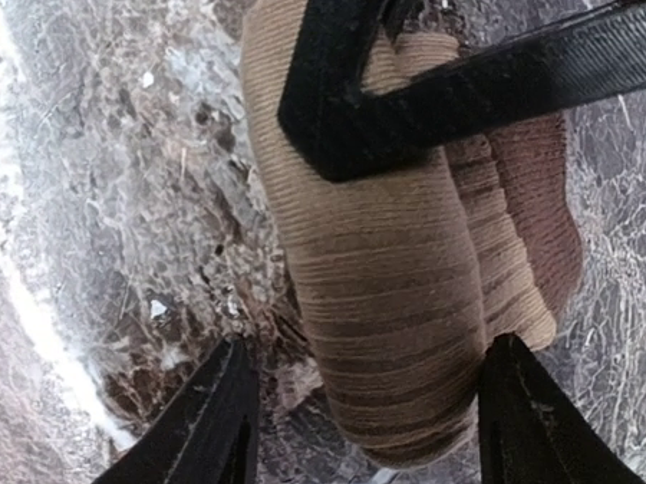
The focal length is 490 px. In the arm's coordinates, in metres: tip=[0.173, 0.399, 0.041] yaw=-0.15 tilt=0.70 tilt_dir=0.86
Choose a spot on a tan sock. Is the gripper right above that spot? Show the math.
Tan sock: pixel (382, 257)
Spot straight below the gripper: (362, 357)
Gap right in the image ~ 0.003 m
Gap up in the image ~ 0.018 m
Image right, in the arm's axes = (cos(yaw), sin(yaw)) = (cos(-0.15), sin(-0.15)) = (0.989, -0.149)
Image up, in the arm's axes = (-sin(yaw), cos(yaw)) = (0.149, 0.989)
Move = gap right * image right + gap up * image up = 0.003 * (0.989, -0.149) + 0.018 * (0.149, 0.989) = (0.006, 0.017) m
Goal = tip + move = (0.173, 0.399) + (0.006, 0.017) = (0.179, 0.416) m
Length of the move = sqrt(0.006**2 + 0.017**2) = 0.018 m
Lined up (within 0.02 m)? 0.018 < 0.02, so yes
